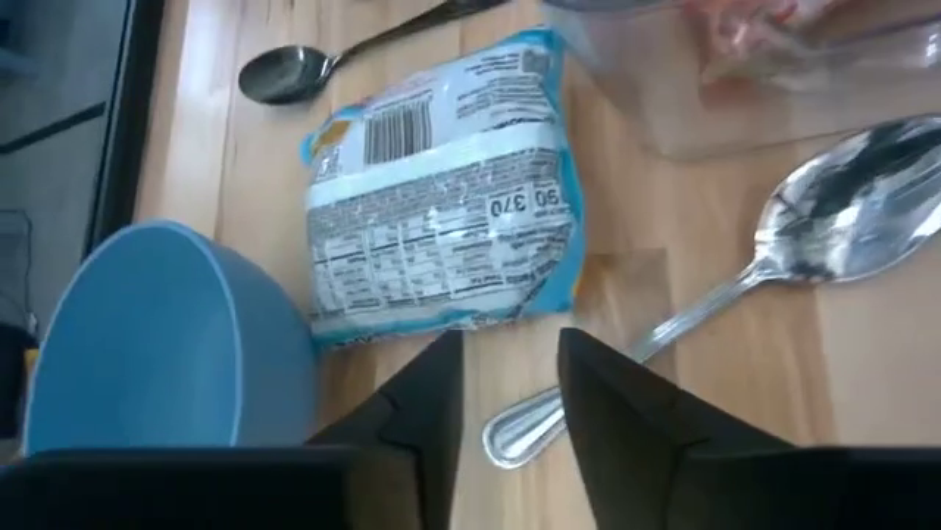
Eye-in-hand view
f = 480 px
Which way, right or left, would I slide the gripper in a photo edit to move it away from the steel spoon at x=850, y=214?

left

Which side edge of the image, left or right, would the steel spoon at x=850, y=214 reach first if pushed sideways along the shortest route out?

right

